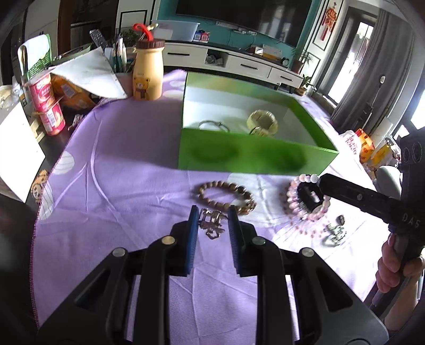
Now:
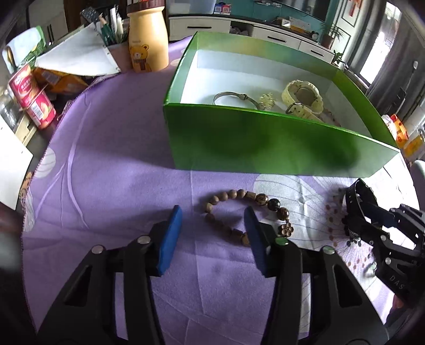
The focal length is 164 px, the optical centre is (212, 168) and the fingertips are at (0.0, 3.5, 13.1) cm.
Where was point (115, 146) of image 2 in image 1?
[131, 153]
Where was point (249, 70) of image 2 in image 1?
[222, 103]
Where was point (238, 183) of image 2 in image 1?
[217, 178]
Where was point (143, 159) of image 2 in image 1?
[155, 163]
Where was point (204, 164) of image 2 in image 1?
[196, 166]
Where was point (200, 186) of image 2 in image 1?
[194, 179]
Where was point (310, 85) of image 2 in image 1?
[268, 114]
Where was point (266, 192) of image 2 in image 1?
[236, 182]
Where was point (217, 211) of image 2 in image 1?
[206, 193]
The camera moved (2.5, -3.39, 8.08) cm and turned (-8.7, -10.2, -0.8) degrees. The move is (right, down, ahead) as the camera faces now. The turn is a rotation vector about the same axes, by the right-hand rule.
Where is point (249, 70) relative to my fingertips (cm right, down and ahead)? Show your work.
In image 1: (222, 103)
Lens distortion: too large to triangulate
Depth by eye ~ 24.5 cm
Right of the camera ~ 6.4 cm
Down from the camera ~ -17.1 cm
From the fingertips = (right, down, depth) - fingertips = (6.4, -17.1, 24.5) - (0.0, 3.5, 13.1) = (6.4, -20.6, 11.4) cm
If I closed now, would that point be between the fingertips? no
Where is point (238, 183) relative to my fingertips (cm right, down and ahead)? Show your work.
In image 1: (217, 178)
Lens distortion: small
Without the rotation = (217, 178) rotated by (8.7, 10.2, 0.8) degrees = (247, 153)
Shift in y = 153 - 183 = -30 px
Pixels from centre = 153 - 168 = -15 px
Depth = (focal length * move down - pixels from centre * move ahead) / shift = (164 * (-3.39) - (-15) * 8.08) / (-30) = (-555.96 - (-121.2)) / (-30) = -434.76 / (-30) = 14.5 cm
Right of the camera = (x - centre x) * depth / focal length = (238 - 212) * 14.5 / 164 = 2.3 cm
Down from the camera = (y - centre y) * depth / focal length = (183 - 168) * 14.5 / 164 = 1.3 cm
From the fingertips = (right, down, depth) - fingertips = (2.3, 1.3, 14.5) - (0.0, 3.5, 13.1) = (2.3, -2.2, 1.4) cm
If I closed now, would that point be between the fingertips? no
